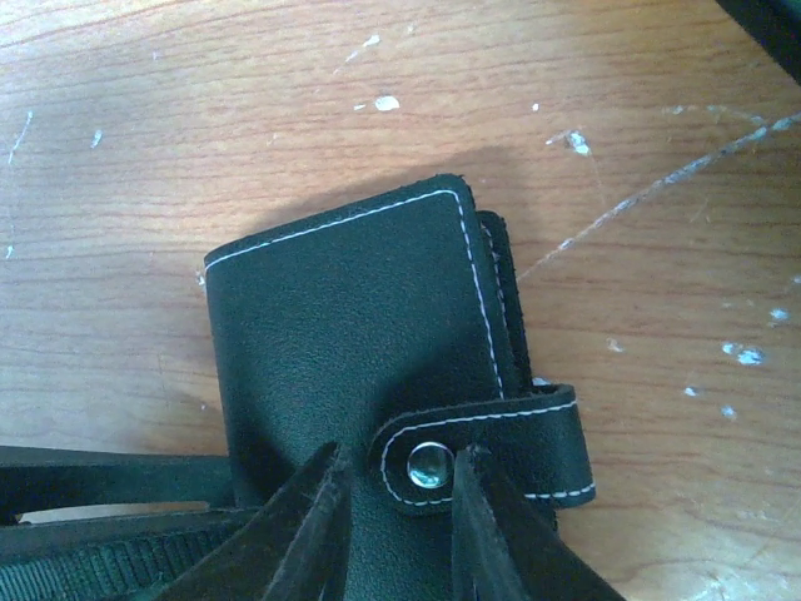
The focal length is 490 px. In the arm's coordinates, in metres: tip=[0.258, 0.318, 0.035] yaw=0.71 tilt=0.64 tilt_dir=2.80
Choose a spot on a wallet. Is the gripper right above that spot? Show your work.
Wallet: pixel (368, 331)
Where the gripper would land: (407, 465)
Gap right in the picture: about -0.009 m
Gap up in the picture: about 0.026 m
Picture right, in the arm's axes = (cos(yaw), sin(yaw)) = (cos(0.71), sin(0.71)) = (0.758, 0.652)
Picture up, in the arm's axes = (-sin(yaw), cos(yaw)) = (-0.652, 0.758)
Move = gap right * picture right + gap up * picture up = -0.009 * (0.758, 0.652) + 0.026 * (-0.652, 0.758) = (-0.024, 0.014) m
New position = tip + move = (0.258, 0.318) + (-0.024, 0.014) = (0.234, 0.332) m
Length of the move = sqrt((-0.024)^2 + 0.014^2) = 0.028 m
Lined up (within 0.02 m)? 0.028 >= 0.02, so no
